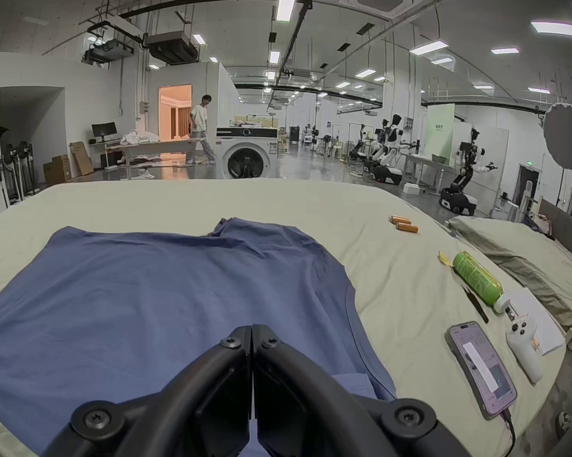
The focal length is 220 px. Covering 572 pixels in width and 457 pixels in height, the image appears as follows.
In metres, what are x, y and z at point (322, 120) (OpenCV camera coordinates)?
(1.383, -3.837, 7.266)

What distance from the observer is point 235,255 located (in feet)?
1.335

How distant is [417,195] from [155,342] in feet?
15.647

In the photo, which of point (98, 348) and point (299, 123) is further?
point (299, 123)

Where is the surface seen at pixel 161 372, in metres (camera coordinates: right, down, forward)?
(-0.133, 0.163, 0.185)

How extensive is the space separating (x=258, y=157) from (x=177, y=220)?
1.696 m

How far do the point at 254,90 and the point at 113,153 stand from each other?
17.286 feet

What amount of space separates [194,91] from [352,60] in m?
5.929

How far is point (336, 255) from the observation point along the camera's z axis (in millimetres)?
455

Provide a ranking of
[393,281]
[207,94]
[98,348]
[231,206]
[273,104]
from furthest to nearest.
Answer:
[273,104] > [207,94] > [231,206] > [393,281] > [98,348]

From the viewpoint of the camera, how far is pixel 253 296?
1.051ft

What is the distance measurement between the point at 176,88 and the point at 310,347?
7.773m

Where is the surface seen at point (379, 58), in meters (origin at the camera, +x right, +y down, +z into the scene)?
(3.523, -5.936, 5.914)

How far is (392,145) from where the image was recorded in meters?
4.408

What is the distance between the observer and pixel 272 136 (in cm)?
197.1

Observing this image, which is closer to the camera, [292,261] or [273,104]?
[292,261]

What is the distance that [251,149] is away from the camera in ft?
6.676

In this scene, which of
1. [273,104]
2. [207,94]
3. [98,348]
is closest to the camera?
[98,348]

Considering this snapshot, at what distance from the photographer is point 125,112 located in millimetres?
4762

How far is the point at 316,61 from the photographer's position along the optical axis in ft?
23.021

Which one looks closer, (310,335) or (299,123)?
(310,335)

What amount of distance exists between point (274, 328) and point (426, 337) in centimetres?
22.7

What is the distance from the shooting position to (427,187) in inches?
192.26
